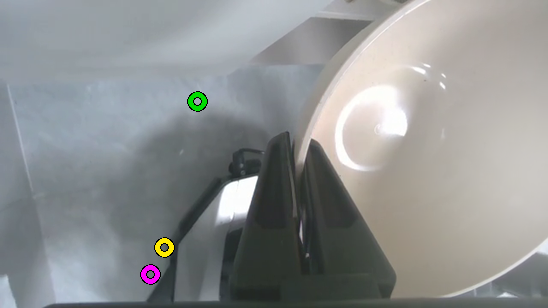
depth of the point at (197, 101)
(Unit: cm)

72.3

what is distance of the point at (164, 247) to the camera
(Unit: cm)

72.1

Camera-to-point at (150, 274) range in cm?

71.5

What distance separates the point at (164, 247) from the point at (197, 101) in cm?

39.0

